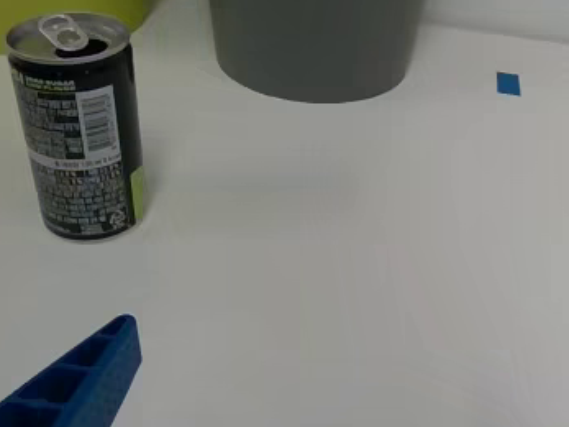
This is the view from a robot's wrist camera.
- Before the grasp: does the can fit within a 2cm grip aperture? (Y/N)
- N
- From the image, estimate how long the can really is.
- It's 11.0cm long.
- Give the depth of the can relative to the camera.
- Estimated at 28.5cm.
